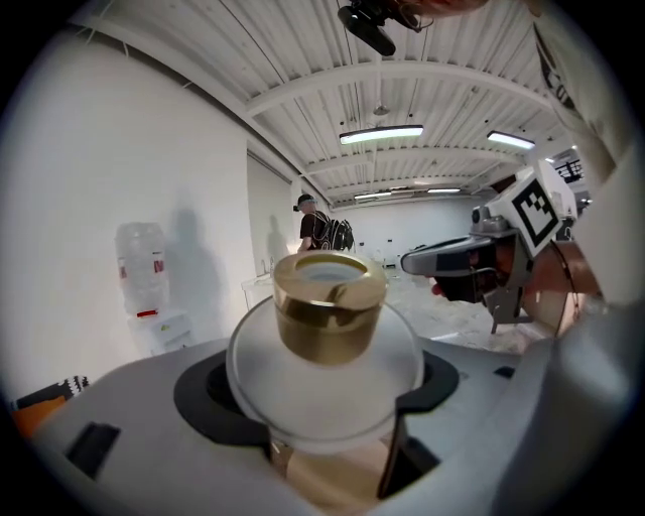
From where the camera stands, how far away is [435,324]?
1641 mm

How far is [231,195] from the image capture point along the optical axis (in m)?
1.392

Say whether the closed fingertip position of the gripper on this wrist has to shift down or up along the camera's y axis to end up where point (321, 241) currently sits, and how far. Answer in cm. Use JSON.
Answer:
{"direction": "up", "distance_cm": 22.3}

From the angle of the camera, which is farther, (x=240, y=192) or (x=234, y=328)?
(x=240, y=192)

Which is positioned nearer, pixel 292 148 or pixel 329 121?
pixel 329 121

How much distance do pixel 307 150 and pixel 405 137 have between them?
190.3cm

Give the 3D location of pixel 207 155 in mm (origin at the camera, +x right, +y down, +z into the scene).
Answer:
(-1081, -961, 1060)

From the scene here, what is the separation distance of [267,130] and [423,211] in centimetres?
576.9

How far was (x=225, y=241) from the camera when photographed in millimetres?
1309

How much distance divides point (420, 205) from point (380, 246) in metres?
2.286

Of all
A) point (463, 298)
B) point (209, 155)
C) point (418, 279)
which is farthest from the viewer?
point (418, 279)

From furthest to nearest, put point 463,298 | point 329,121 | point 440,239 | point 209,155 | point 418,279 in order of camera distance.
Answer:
point 440,239, point 418,279, point 329,121, point 209,155, point 463,298

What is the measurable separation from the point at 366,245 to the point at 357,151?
11.761ft

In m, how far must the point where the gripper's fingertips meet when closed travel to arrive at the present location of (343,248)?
1.432

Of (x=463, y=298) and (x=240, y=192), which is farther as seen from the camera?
(x=240, y=192)

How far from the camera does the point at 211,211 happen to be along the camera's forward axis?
1.156 meters

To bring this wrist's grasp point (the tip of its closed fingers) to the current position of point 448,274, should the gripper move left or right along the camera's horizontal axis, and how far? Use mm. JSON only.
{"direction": "right", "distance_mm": 131}

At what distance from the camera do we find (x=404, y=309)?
2246 mm

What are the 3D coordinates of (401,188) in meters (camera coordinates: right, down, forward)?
(2.734, -2.408, 4.682)

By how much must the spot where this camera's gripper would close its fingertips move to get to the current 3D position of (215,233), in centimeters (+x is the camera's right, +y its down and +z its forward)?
(-98.0, -27.9, 109.3)

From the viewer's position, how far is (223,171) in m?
1.269

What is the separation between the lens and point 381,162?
3.281m

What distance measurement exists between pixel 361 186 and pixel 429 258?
509.4 centimetres

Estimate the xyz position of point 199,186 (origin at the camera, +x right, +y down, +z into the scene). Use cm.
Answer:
(-105.7, -61.1, 102.2)

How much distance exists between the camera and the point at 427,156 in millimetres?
2559

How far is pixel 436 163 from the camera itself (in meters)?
3.116

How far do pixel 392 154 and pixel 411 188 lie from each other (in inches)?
99.78
